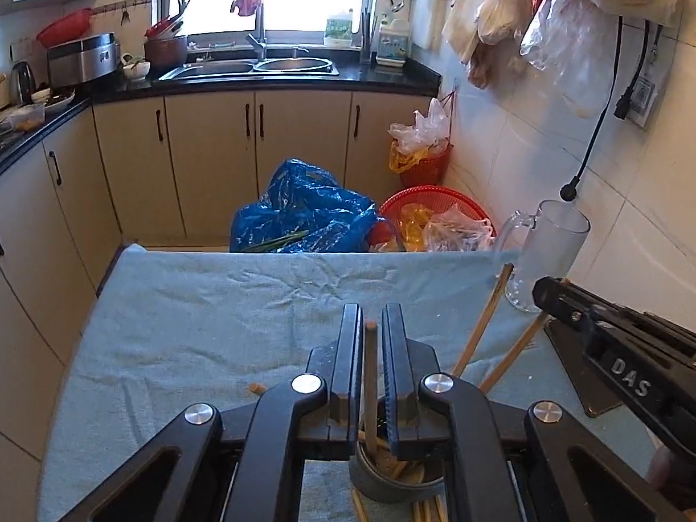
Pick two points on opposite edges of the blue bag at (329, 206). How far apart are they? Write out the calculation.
Real size: about 29.8 cm
Opposite edges: (246, 206), (375, 206)
Apparent size = 375 - 246 = 129 px
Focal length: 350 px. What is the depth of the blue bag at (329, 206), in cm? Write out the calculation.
Depth = focal length * real size / apparent size = 350 * 29.8 / 129 = 80.9 cm
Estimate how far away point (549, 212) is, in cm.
44.5
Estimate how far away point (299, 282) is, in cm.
47.1
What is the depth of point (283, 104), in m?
1.24
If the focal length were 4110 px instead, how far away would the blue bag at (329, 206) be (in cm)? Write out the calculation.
Depth = focal length * real size / apparent size = 4110 * 29.8 / 129 = 949.4 cm
